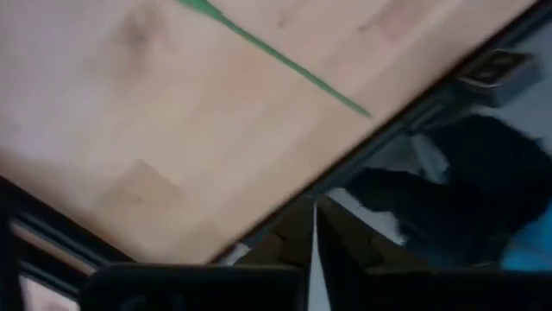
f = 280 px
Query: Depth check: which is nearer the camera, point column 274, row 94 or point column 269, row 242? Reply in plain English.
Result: Of point column 274, row 94 and point column 269, row 242, the shallower in depth is point column 269, row 242.
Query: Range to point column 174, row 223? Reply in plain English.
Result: In this image, the depth of point column 174, row 223 is roughly 318 mm.
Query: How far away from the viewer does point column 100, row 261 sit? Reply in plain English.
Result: Relative to the camera, point column 100, row 261 sits at a depth of 303 mm.
